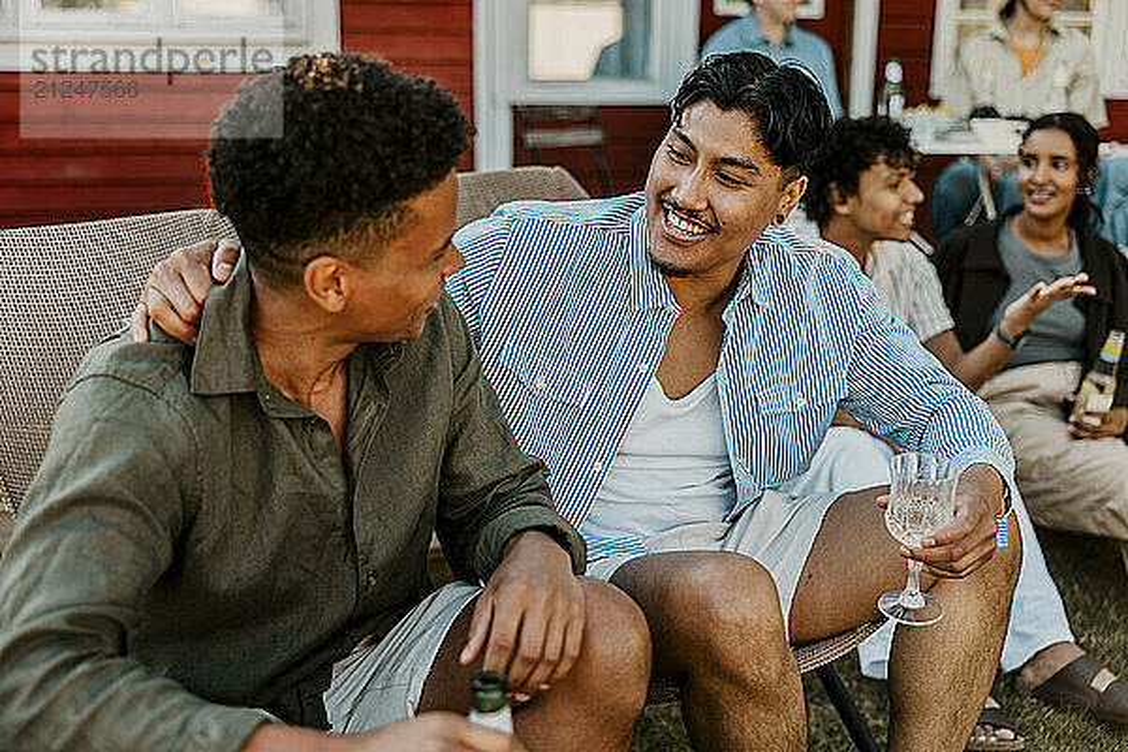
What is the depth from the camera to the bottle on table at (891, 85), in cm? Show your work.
Edge pixels: (892, 59), (892, 118)
Real size across the line of sight: about 29.4 cm
Size in pixels = 118 - 59 = 59 px
Focal length: about 1230 px
Distance from the camera = focal length * real size / size in pixels = 1230 * 29.4 / 59 = 612.9 cm
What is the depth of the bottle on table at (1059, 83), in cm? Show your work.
Edge pixels: (1062, 61), (1058, 112)
Real size across the line of sight: about 25.4 cm
Size in pixels = sqrt((1062 - 1058)^2 + (112 - 61)^2) = 51 px
Distance from the camera = focal length * real size / size in pixels = 1230 * 25.4 / 51 = 612.6 cm
